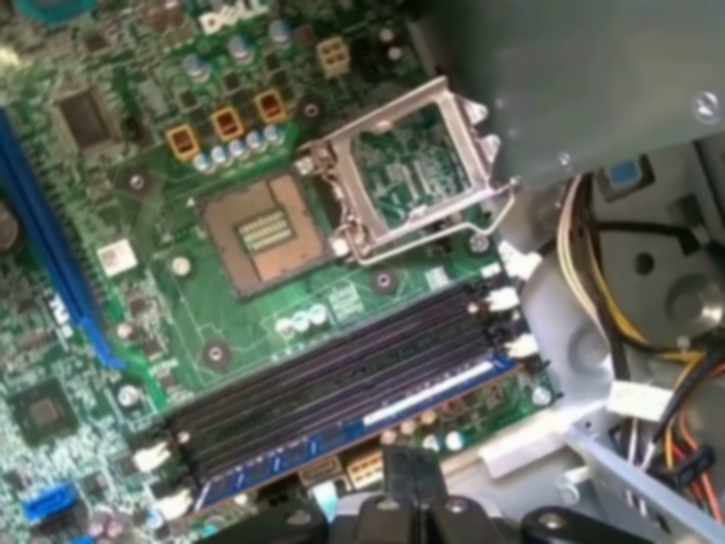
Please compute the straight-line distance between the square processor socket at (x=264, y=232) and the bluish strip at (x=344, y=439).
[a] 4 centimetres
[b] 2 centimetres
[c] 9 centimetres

c

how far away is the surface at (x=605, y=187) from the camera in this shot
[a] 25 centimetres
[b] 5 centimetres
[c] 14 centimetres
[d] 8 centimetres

a

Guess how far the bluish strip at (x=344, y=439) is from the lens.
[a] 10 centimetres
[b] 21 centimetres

b

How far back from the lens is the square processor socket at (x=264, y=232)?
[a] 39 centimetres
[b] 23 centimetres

b

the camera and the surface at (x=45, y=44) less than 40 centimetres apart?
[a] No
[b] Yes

b

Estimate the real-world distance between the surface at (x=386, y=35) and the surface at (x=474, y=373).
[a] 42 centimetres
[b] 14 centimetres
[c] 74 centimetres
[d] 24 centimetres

b

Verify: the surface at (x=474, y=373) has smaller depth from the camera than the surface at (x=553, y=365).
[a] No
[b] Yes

b

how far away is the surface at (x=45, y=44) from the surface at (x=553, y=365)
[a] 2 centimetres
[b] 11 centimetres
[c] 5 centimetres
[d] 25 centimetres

d

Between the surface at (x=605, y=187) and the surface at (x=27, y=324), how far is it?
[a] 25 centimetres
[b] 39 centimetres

a

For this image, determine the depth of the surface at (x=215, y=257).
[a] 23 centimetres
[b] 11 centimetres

a

